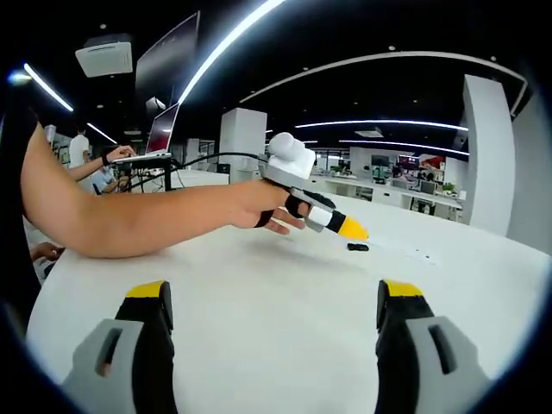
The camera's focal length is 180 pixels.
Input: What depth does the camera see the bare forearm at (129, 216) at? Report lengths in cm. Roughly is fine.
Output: 19cm
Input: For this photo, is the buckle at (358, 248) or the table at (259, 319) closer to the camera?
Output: The table
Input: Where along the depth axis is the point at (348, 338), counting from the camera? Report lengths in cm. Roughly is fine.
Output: 12cm
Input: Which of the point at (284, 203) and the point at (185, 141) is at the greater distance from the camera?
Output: The point at (185, 141)
